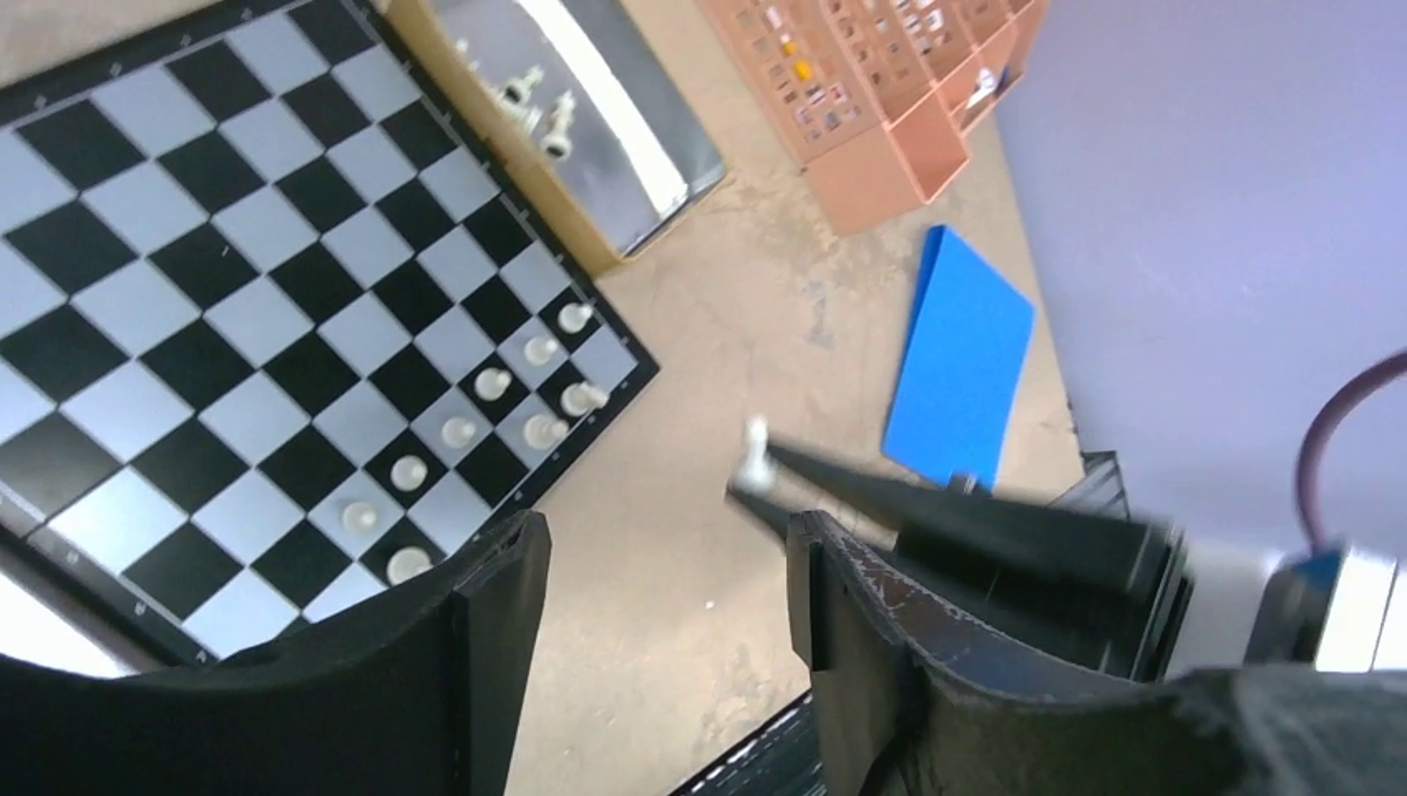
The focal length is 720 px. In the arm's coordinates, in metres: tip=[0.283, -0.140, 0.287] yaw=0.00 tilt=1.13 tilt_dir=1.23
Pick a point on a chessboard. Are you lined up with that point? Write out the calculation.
Chessboard: pixel (324, 357)
Going straight down, the gripper lands at: (394, 533)
Offset right in the image ≈ -0.040 m
Offset up in the image ≈ 0.083 m
Image right, in the arm's axes = (cos(yaw), sin(yaw)) = (cos(0.00), sin(0.00)) = (1.000, 0.000)
Image up, in the arm's axes = (-sin(yaw), cos(yaw)) = (0.000, 1.000)
Move = offset right · image right + offset up · image up = -0.040 · (1.000, 0.000) + 0.083 · (0.000, 1.000) = (-0.040, 0.083) m
Target = tip + move = (0.283, -0.140) + (-0.040, 0.083) = (0.243, -0.057) m
Distance to move = √((-0.040)² + 0.083²) = 0.092 m
Lined up (within 0.02 m)? 0.092 ≥ 0.02, so no
